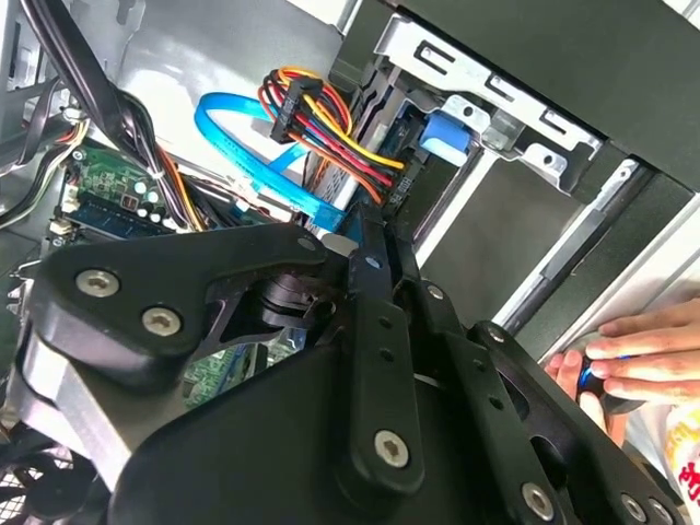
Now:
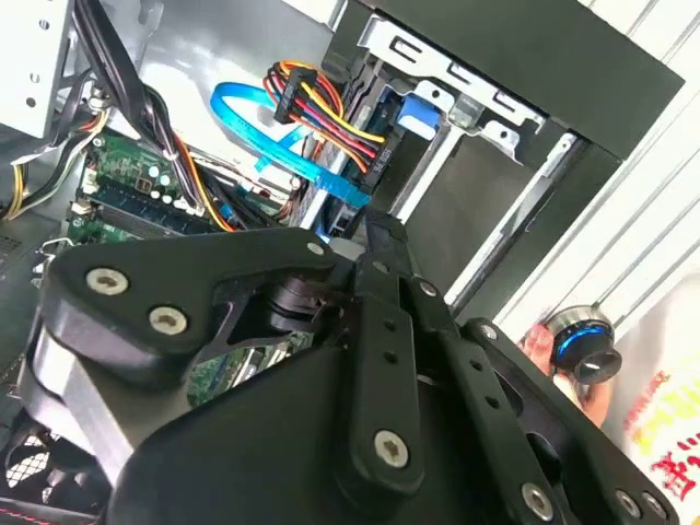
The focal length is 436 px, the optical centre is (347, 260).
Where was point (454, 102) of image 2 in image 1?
[489, 120]
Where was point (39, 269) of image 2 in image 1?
[15, 294]
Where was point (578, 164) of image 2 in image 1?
[639, 197]
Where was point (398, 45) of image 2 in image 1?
[425, 52]
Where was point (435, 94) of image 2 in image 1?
[468, 112]
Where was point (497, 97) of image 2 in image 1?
[545, 117]
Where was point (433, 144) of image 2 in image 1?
[461, 171]
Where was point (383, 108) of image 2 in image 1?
[400, 125]
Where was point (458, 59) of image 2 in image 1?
[500, 70]
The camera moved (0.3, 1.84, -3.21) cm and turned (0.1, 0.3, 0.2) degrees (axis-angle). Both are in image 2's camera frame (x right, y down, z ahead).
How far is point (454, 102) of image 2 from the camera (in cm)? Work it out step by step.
Same point in image 1: (489, 120)
Lens distortion: small
Without the rotation = (489, 120) rotated by (-0.1, -0.3, -0.2) degrees = (486, 121)
Disparity in x = 486 - 454 = 32 px
Pixels from centre = 486 - 347 = 139 px
Depth = (focal length × move right - pixels from centre × move ahead) / disparity = (436 × 0.3 - 139 × (-3.21)) / 32 = (130.8 - (-446.19)) / 32 = 576.99 / 32 = 18.0 cm
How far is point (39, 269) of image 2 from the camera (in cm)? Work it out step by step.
Same point in image 1: (15, 294)
Lens distortion: small
Without the rotation = (15, 294) rotated by (-0.1, -0.3, -0.2) degrees = (11, 296)
Disparity in x = 11 - 39 = -28 px
Pixels from centre = 11 - 347 = -336 px
Depth = (focal length × move right - pixels from centre × move ahead) / disparity = (436 × 0.3 - (-336) × (-3.21)) / (-28) = (130.8 - 1078.56) / (-28) = -947.76 / (-28) = 33.8 cm
